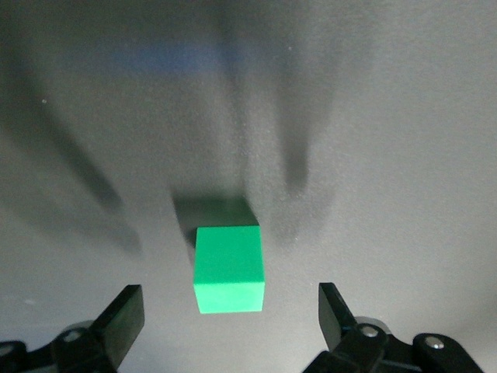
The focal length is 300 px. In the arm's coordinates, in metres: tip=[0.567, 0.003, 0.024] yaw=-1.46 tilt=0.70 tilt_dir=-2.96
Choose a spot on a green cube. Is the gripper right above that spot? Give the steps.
Green cube: at (229, 268)
Where the gripper would land: (232, 303)
Error right in the image: about 0.000 m
Error up in the image: about 0.025 m
Image right, in the arm's axes = (cos(yaw), sin(yaw)) = (cos(-1.46), sin(-1.46)) = (0.111, -0.994)
Image up, in the arm's axes = (-sin(yaw), cos(yaw)) = (0.994, 0.111)
Move = error right * image right + error up * image up = 0.000 * (0.111, -0.994) + 0.025 * (0.994, 0.111) = (0.025, 0.003) m
New position = tip + move = (0.567, 0.003) + (0.025, 0.003) = (0.592, 0.006) m
Length of the move = sqrt(0.025^2 + 0.003^2) = 0.025 m
Lined up (within 0.02 m)? 0.025 >= 0.02, so no
